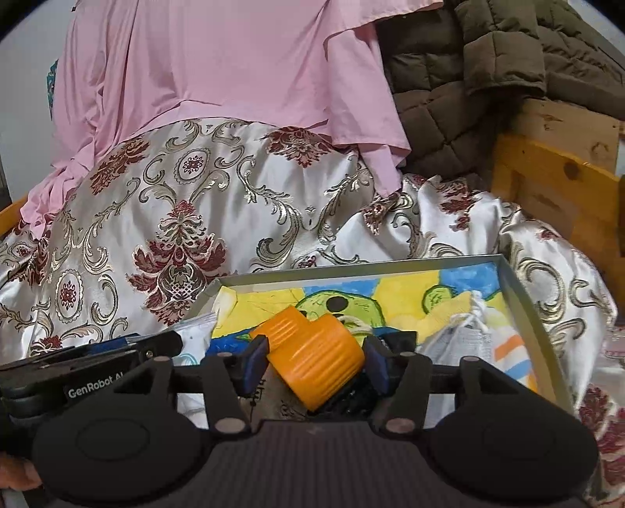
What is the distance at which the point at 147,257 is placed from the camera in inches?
14.79

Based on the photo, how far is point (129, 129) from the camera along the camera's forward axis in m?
0.668

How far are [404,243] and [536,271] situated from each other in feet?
0.684

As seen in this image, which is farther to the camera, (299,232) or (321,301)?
(299,232)

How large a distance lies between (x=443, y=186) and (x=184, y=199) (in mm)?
396

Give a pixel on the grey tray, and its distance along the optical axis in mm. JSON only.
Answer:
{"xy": [537, 325], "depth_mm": 183}

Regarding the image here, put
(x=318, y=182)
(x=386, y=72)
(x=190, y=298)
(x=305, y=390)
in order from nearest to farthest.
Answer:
(x=305, y=390) → (x=190, y=298) → (x=318, y=182) → (x=386, y=72)

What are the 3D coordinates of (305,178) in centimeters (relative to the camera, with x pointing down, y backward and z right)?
(-13.5, -40.7, -1.6)

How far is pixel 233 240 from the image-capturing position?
1.241 ft

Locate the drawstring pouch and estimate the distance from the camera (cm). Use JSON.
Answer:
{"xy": [469, 340], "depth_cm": 17.0}

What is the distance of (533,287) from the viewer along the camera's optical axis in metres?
0.221

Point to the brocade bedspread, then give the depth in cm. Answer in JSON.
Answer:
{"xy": [164, 203], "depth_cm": 39.0}

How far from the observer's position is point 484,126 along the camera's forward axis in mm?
376

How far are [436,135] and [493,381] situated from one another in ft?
1.522

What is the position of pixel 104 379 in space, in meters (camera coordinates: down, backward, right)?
(0.051, -0.103, -0.100)

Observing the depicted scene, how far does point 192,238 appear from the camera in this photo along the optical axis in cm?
38.0

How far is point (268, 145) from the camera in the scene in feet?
1.379

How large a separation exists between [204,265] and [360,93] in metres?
0.383

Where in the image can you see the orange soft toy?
[313, 364]

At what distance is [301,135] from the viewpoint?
0.488m

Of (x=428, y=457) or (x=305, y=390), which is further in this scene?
(x=305, y=390)
